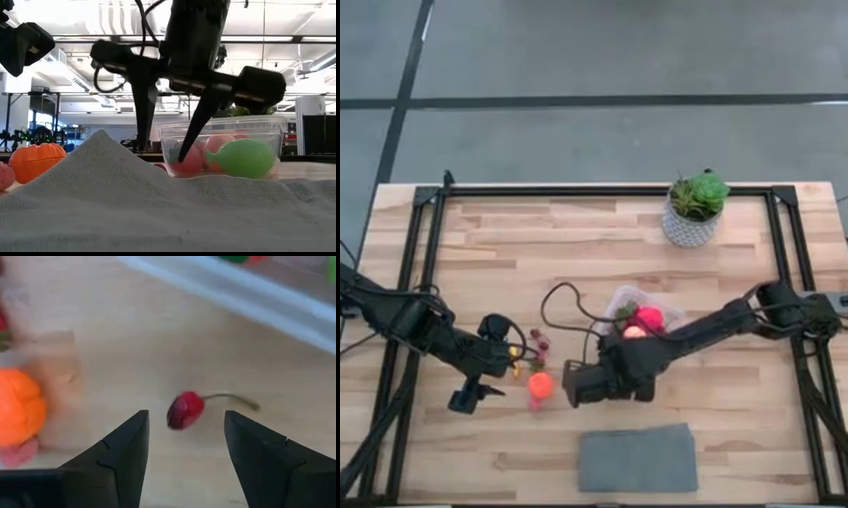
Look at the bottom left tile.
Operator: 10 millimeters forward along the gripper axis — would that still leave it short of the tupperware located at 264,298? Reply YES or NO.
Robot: YES
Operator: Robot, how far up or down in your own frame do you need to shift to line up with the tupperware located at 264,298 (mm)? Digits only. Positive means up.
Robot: 55
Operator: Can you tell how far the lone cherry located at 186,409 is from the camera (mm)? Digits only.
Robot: 122
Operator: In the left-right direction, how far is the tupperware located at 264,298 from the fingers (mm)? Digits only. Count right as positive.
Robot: 35
